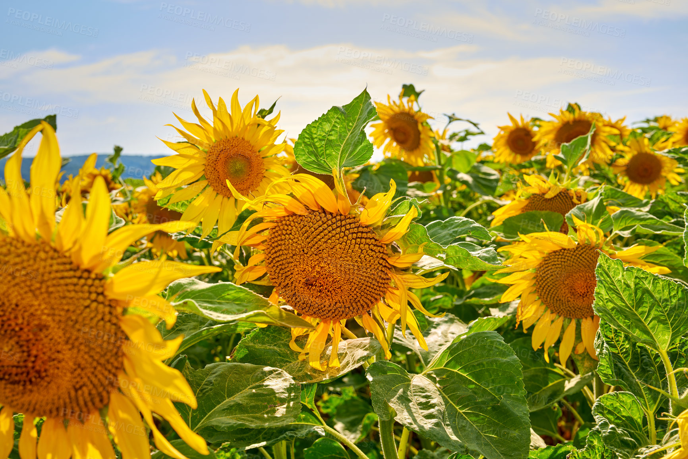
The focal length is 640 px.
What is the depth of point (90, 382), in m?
0.548
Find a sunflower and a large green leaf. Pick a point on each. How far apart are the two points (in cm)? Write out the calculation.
Sunflower: pixel (331, 263), depth ≈ 72.1 cm
Large green leaf: pixel (460, 397), depth ≈ 72.9 cm
Difference in the image plane ≈ 21.4 cm
Depth difference = 72.9 − 72.1 = 0.8 cm
Distance = √(difference in the image plane² + depth difference²) = √(21.4² + 0.8²) = 21.4 cm
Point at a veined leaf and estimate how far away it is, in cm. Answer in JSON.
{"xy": [288, 359], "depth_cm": 78.0}
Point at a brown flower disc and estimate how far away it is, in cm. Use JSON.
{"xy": [327, 264], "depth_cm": 72.3}
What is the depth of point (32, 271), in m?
0.536
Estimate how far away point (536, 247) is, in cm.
98.9
